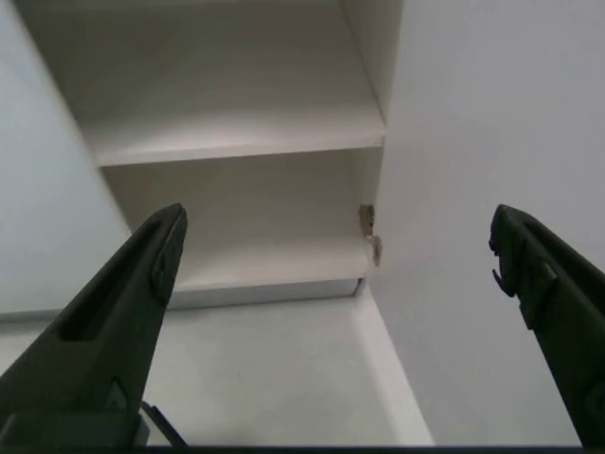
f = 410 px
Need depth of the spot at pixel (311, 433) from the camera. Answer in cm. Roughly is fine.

around 67 centimeters

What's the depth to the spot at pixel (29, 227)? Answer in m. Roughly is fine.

around 0.58 meters

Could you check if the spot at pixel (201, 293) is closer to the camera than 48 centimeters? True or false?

false

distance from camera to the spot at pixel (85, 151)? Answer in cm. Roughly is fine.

around 49 centimeters

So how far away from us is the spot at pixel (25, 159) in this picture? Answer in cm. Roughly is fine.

around 49 centimeters

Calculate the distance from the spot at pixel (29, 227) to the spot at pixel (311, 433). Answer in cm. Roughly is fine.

around 53 centimeters

